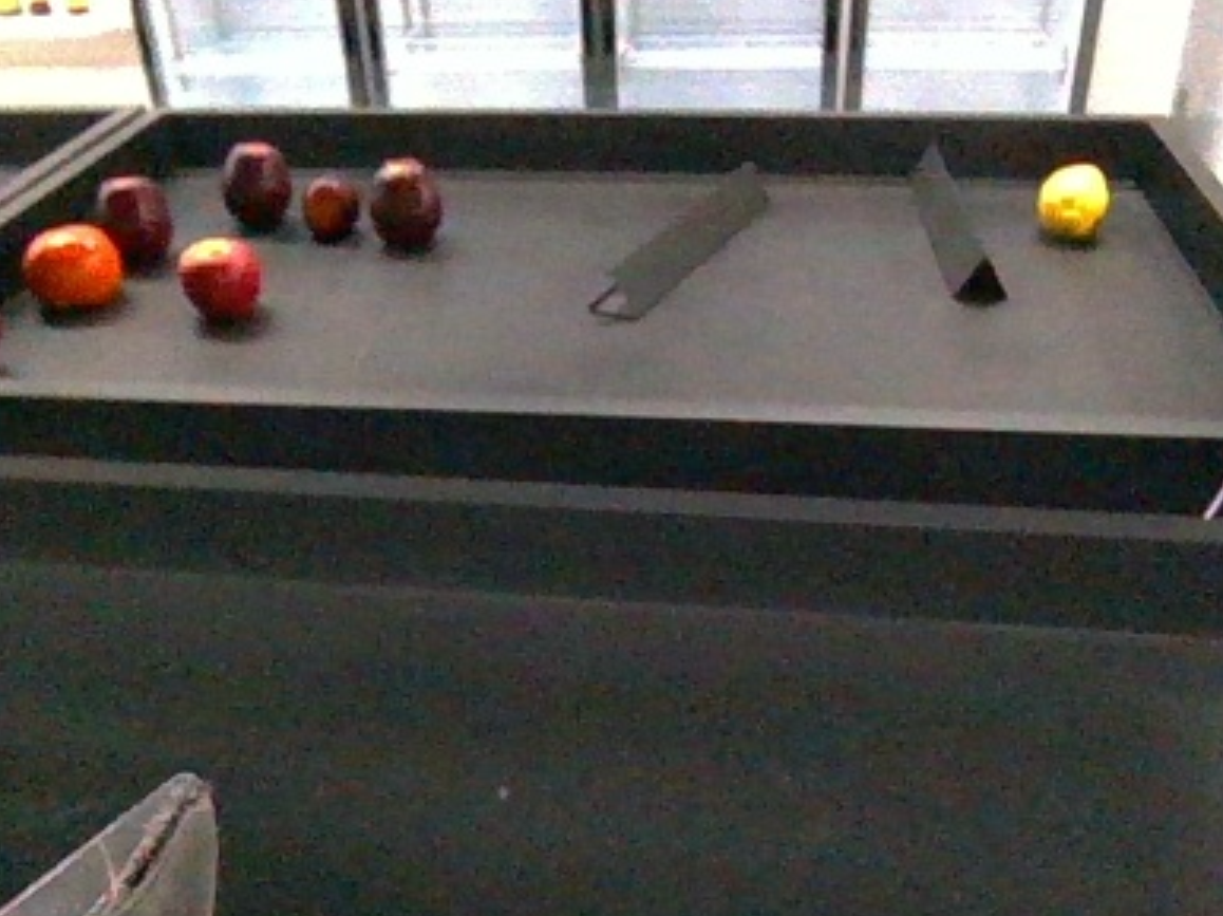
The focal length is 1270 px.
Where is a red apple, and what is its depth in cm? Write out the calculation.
Location: (223, 270)
Endpoints: (220, 239), (220, 321)
Span in pixels = 321 - 239 = 82 px
Real span ≈ 7.1 cm
Depth = focal length · real span / span in pixels = 1270 · 7.1 / 82 = 110.0 cm
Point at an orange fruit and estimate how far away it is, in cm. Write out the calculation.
Location: (74, 270)
Endpoints: (23, 267), (121, 267)
Span in pixels = 121 - 23 = 98 px
Real span ≈ 8.3 cm
Depth = focal length · real span / span in pixels = 1270 · 8.3 / 98 = 107.6 cm
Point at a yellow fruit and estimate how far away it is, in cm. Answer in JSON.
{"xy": [1075, 201], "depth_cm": 120.7}
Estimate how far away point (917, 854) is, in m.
0.607
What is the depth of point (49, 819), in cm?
63.9
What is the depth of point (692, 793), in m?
0.640
